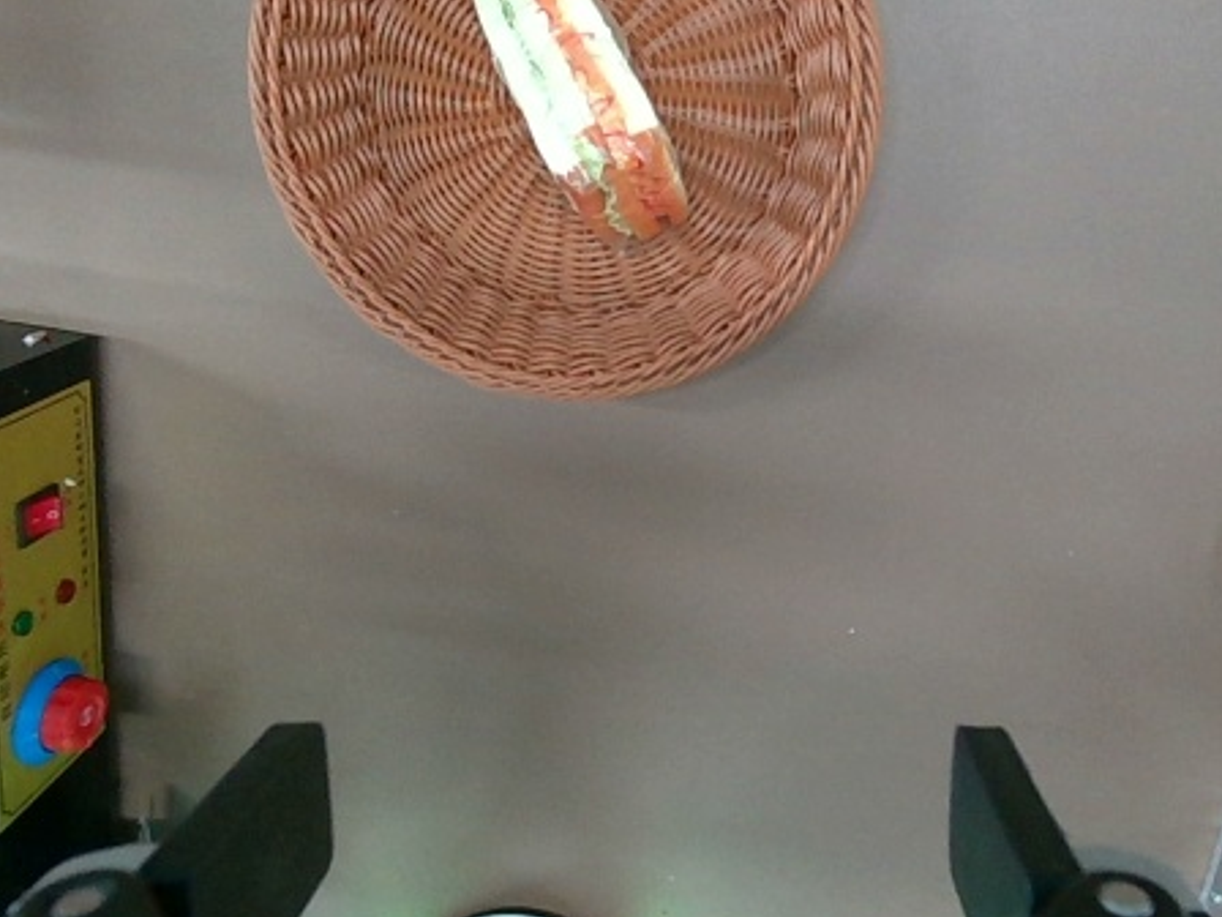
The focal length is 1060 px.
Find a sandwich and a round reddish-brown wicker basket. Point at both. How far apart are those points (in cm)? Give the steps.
Sandwich: at (579, 85), depth ≈ 43.7 cm
Round reddish-brown wicker basket: at (369, 255), depth ≈ 53.1 cm
Offset across the image ≈ 13.2 cm
Depth offset = 53.1 − 43.7 = 9.4 cm
Distance = √(offset across the image² + depth offset²) = √(13.2² + 9.4²) = 16.2 cm
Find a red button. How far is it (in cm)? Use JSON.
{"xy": [66, 590], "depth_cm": 58.9}
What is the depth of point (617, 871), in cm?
68.4
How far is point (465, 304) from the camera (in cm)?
54.7
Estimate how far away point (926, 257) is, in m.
0.556
